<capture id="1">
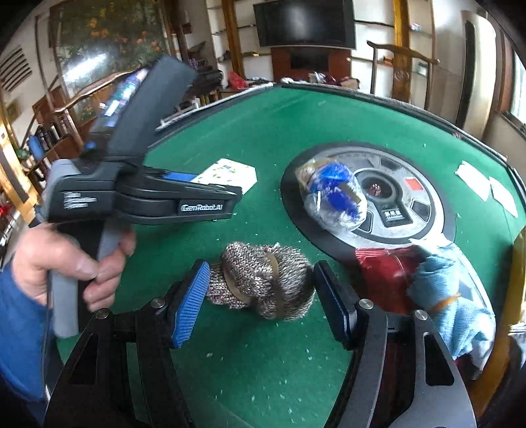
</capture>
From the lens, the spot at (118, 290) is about 5.6 in away.
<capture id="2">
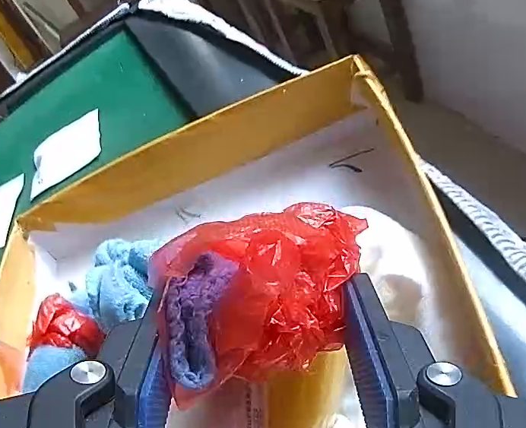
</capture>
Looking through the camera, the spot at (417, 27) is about 46.4 in away.
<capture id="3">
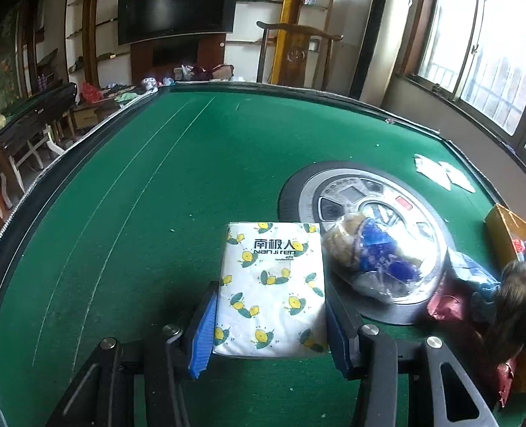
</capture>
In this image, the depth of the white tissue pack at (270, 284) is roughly 4.2 in.
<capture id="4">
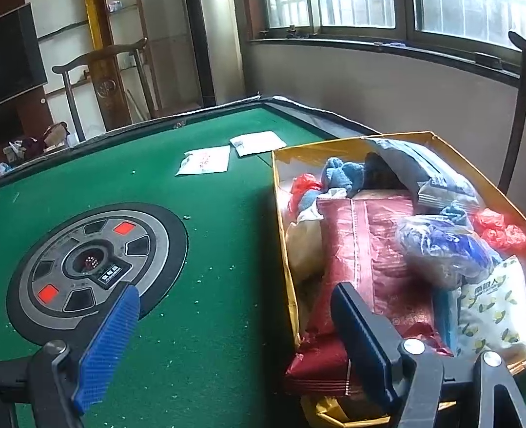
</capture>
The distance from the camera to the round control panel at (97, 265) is 10.8 in.
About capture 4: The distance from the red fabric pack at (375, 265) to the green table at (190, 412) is 5.8 in.
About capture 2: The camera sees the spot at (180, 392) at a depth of 4.0 in.
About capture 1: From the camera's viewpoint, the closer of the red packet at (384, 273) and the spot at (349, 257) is the red packet at (384, 273).
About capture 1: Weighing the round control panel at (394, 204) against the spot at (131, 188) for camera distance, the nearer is the spot at (131, 188).
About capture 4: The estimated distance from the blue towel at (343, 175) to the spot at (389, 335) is 9.0 in.
